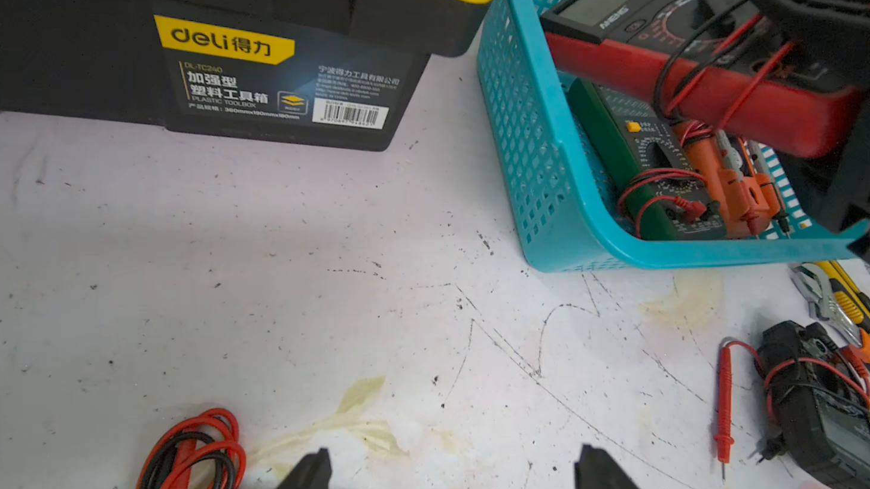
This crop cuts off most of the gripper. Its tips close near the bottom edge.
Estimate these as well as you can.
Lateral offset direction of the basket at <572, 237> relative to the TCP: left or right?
The answer is right.
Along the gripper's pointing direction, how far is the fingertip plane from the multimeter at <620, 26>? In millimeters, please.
I'd say 208 millimeters.
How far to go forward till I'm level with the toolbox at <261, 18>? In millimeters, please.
133 millimeters along the approach axis.
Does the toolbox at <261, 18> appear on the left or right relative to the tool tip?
Easy: left.
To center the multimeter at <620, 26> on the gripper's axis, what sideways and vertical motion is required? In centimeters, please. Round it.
It's 10 centimeters right and 9 centimeters up.
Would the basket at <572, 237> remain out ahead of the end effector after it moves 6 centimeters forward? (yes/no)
Yes
